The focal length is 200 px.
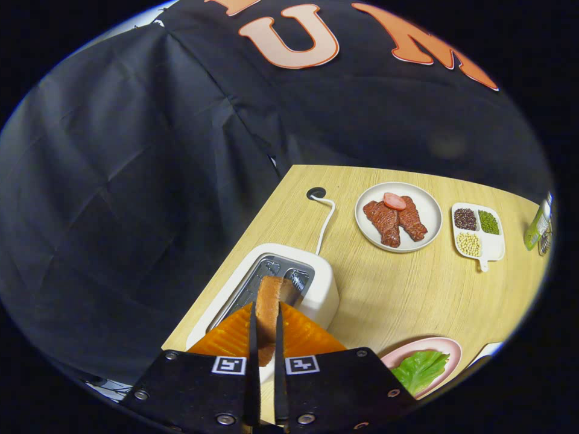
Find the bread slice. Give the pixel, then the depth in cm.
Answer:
(269, 307), 12.8 cm

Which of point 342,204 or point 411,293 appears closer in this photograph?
point 411,293

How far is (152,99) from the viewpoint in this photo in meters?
0.479

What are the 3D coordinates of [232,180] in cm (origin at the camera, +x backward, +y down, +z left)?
(-84.0, -18.8, 24.9)

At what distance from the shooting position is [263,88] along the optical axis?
615 mm

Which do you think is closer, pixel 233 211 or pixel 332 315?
pixel 332 315

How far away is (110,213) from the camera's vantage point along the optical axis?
445 mm

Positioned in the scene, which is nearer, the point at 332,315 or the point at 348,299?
the point at 332,315

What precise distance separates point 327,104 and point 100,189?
2.686 feet

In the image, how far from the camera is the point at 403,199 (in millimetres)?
418

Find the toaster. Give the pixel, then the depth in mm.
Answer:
(319, 286), 200 mm

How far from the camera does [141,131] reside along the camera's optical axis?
49.0 cm

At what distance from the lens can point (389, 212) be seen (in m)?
0.394

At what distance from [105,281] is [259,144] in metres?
0.917

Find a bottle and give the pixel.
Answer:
(538, 224)

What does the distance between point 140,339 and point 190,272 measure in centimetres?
44.9

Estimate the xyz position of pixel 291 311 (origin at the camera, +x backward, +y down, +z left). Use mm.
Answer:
(-126, 77, -3)

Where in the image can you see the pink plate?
(446, 345)

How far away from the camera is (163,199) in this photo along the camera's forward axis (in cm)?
61.6

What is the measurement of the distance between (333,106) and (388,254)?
1.819ft

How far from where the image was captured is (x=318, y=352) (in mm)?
73
